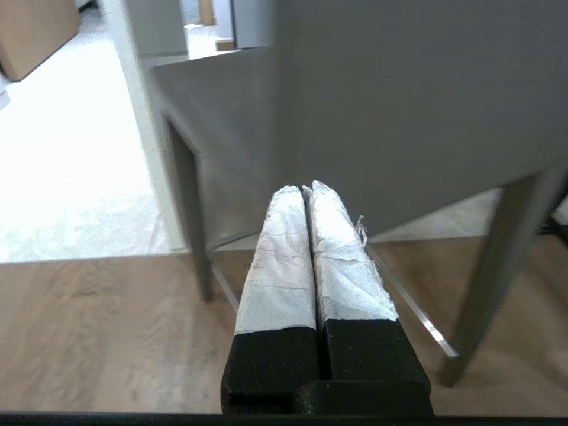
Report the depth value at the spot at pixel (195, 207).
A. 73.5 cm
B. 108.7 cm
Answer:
A
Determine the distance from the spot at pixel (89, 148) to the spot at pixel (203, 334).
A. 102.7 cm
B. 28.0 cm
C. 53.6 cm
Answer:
A
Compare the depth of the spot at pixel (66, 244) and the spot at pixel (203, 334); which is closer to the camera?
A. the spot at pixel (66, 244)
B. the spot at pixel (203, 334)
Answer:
B
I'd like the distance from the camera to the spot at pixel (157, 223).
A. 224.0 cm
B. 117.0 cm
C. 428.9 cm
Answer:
B
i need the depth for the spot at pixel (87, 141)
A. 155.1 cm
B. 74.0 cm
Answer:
A
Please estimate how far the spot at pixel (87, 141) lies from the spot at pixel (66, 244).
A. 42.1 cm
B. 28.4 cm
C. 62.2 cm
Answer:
C
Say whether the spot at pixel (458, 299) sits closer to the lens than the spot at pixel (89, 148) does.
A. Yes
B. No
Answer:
A
